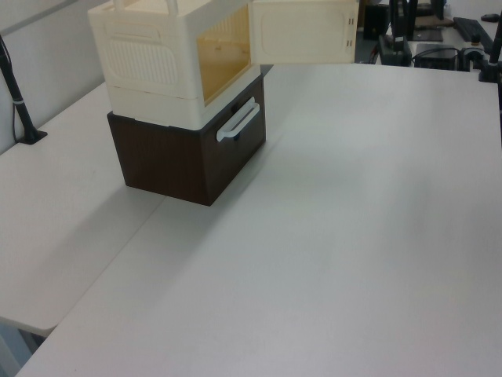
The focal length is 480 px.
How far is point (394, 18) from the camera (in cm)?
97.0
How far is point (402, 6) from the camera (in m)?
0.97
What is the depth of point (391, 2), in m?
1.00
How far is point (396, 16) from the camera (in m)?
0.97
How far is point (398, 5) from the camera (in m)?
0.97
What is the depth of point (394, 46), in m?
1.05
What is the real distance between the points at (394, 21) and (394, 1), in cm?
4.0
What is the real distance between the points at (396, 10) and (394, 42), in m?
0.08
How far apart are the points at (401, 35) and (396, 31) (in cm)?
2.7
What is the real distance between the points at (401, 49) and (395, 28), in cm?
6.8
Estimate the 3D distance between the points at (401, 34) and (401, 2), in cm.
7.2
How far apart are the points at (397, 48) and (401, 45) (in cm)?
1.2
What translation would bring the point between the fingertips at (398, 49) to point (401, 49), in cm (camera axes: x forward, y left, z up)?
-1.0, -0.4, -0.5
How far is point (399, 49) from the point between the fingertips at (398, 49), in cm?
1.6
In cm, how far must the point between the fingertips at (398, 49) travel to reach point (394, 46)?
1.7
